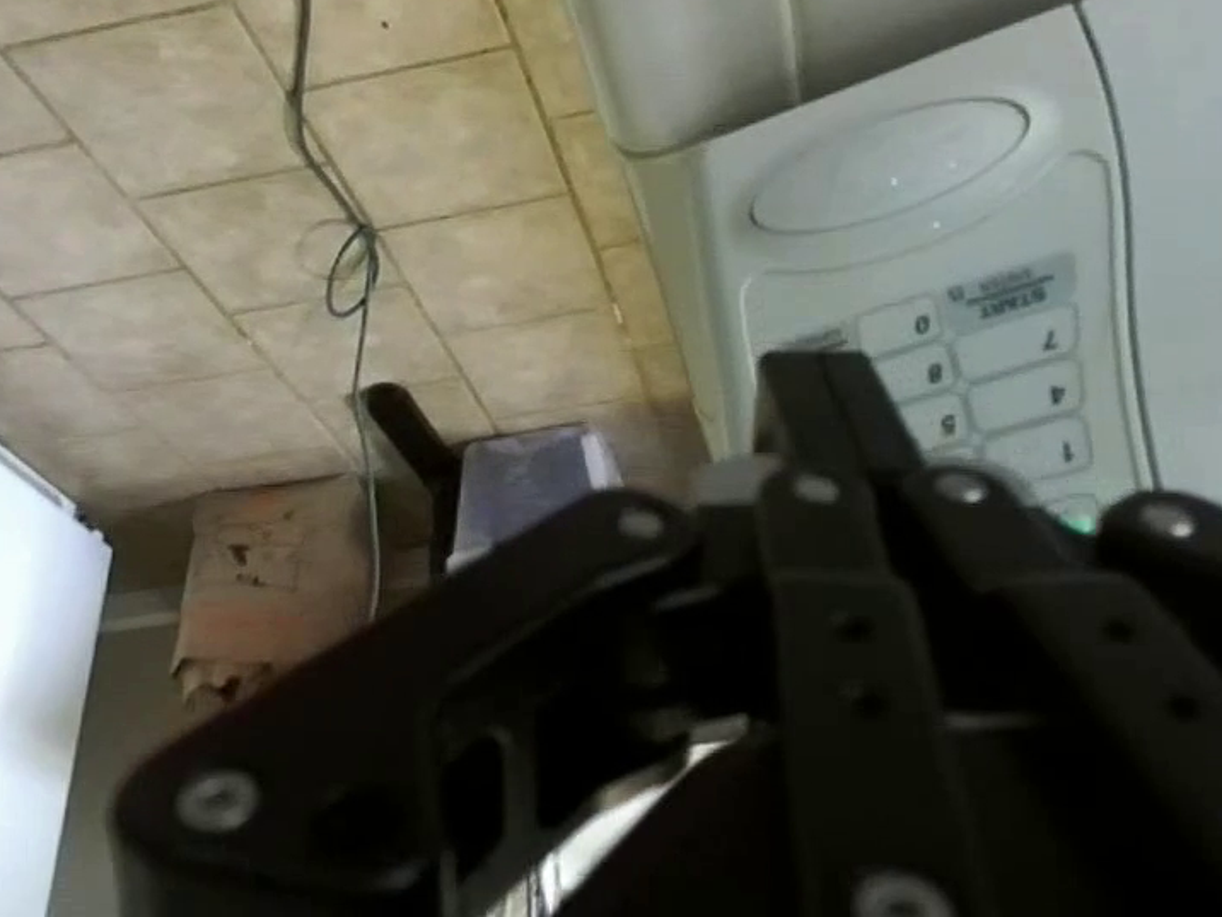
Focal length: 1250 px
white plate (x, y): Not in the image.
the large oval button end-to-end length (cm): 6.3
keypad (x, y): (1023, 369)
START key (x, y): (1007, 294)
